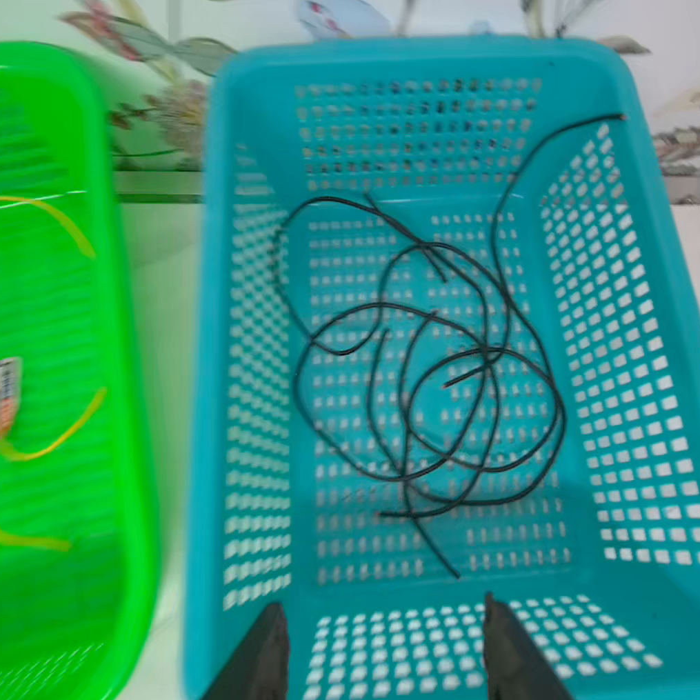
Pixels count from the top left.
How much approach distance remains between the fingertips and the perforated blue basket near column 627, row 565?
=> 14.0 centimetres.
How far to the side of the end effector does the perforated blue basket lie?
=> Right 14.4 centimetres.
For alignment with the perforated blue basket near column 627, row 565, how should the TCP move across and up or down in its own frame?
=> Right 14.4 centimetres / down 13.2 centimetres.
